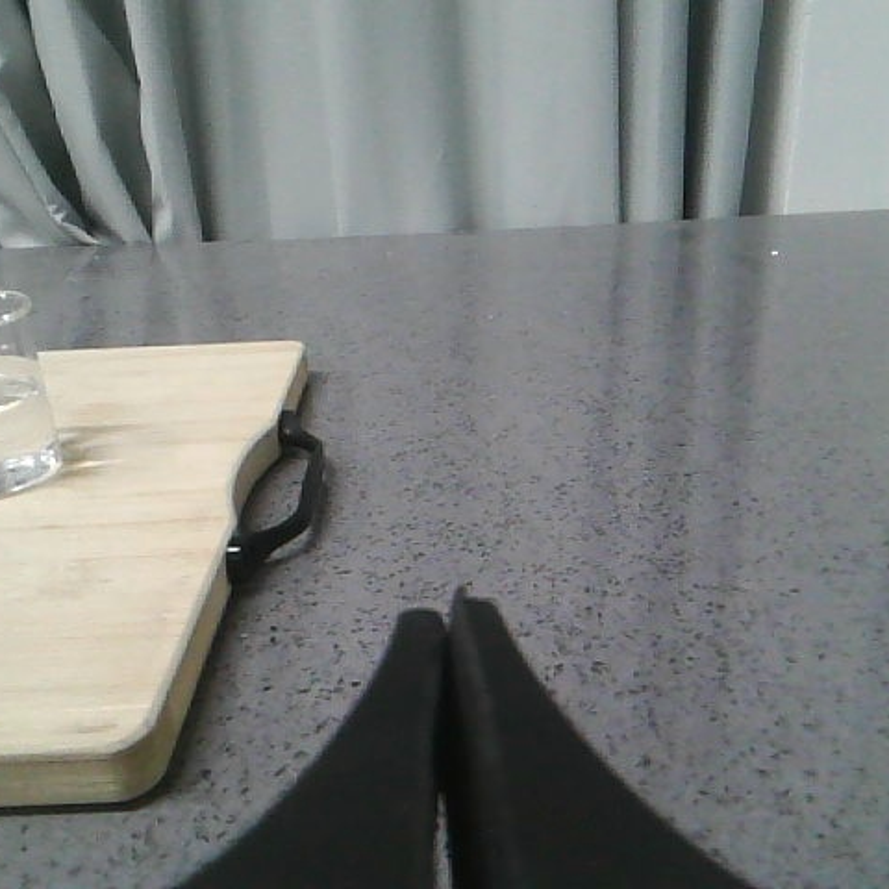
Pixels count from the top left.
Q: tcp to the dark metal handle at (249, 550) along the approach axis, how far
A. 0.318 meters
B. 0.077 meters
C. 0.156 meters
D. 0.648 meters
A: C. 0.156 meters
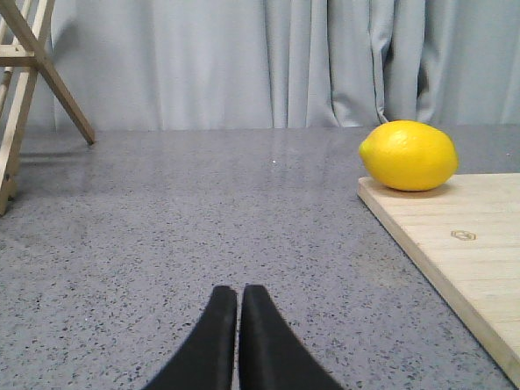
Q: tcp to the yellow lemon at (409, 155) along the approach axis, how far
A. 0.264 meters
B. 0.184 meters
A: A. 0.264 meters
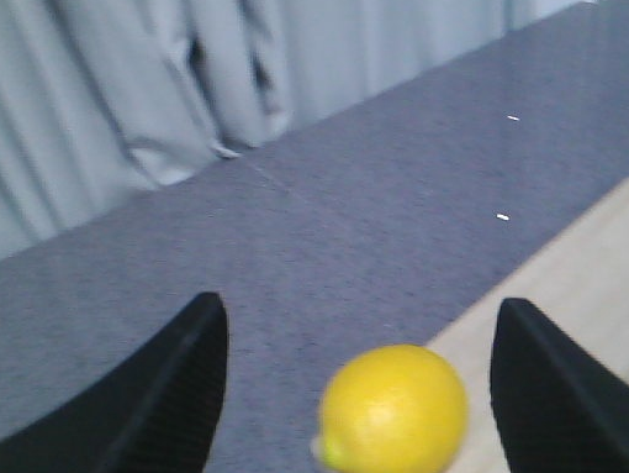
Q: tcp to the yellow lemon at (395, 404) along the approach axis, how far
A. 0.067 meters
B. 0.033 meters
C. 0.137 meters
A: C. 0.137 meters
